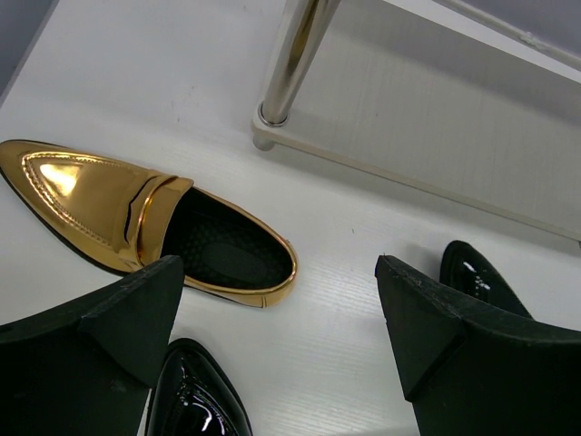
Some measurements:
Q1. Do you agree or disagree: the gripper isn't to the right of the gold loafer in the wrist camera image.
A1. Disagree

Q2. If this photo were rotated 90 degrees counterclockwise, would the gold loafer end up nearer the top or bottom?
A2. Bottom

